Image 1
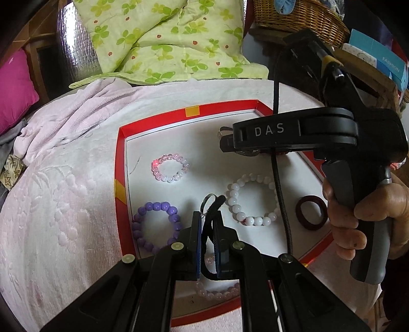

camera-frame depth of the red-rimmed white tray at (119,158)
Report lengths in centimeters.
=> The depth of the red-rimmed white tray at (119,158) is 18.5 centimeters.
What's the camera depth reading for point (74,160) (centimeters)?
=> Looking through the camera, point (74,160) is about 21.3 centimeters away.
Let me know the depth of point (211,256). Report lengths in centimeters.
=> The distance between the lens and point (211,256) is 12.9 centimeters.
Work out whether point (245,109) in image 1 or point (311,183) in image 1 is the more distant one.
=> Depth comparison of point (245,109) in image 1 and point (311,183) in image 1: the farther is point (245,109) in image 1.
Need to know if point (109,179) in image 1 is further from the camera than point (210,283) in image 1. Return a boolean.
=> True
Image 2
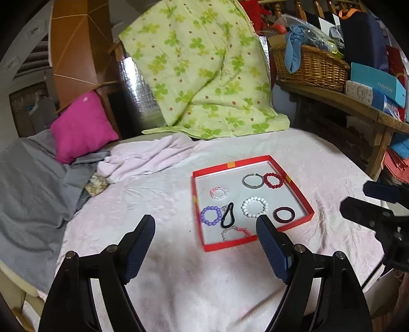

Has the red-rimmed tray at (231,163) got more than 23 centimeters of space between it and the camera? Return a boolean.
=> True
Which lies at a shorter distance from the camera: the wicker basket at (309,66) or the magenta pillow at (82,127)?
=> Comparing the wicker basket at (309,66) and the magenta pillow at (82,127), the smaller distance from the camera belongs to the wicker basket.
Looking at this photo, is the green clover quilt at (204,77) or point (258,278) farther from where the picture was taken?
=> Between the green clover quilt at (204,77) and point (258,278), the object deeper in the scene is the green clover quilt at (204,77).
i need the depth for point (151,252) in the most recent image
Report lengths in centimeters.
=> From where the picture was taken, point (151,252) in the most recent image is about 31.8 centimeters away.
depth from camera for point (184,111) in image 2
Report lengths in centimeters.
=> Point (184,111) in image 2 appears at a camera distance of 92.2 centimeters.
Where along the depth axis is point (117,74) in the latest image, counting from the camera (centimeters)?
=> The distance from the camera to point (117,74) in the latest image is 80.3 centimeters.
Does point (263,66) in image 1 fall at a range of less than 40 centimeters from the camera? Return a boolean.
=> False
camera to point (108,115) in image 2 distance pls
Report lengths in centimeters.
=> From where the picture was taken, point (108,115) in image 2 is about 76.1 centimeters away.
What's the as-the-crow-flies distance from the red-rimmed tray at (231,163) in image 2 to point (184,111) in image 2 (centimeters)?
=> The distance from the red-rimmed tray at (231,163) in image 2 to point (184,111) in image 2 is 59.7 centimeters.
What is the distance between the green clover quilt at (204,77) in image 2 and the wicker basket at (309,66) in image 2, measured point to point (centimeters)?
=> The straight-line distance between the green clover quilt at (204,77) in image 2 and the wicker basket at (309,66) in image 2 is 59.2 centimeters.
